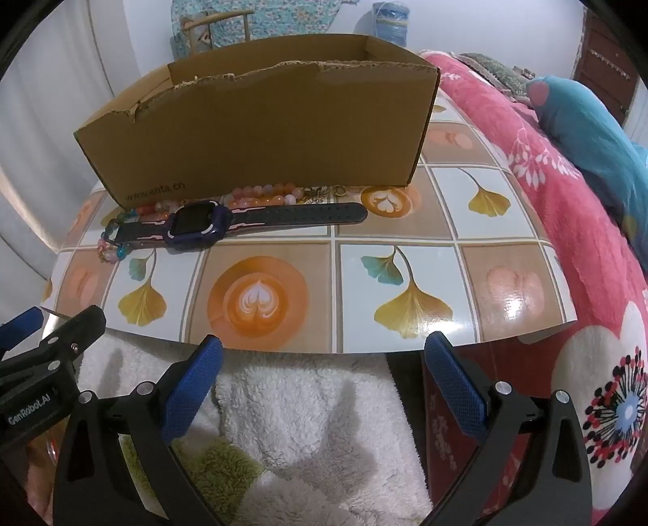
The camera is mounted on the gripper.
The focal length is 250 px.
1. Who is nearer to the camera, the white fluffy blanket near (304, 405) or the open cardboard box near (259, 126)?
The white fluffy blanket.
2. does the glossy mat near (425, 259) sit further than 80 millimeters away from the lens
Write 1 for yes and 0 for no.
1
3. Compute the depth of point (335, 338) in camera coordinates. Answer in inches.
5.7 inches.
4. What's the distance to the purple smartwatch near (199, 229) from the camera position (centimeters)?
16.9 centimeters.
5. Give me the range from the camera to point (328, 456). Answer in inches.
4.4 inches.
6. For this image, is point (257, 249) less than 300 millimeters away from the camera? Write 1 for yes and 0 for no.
1
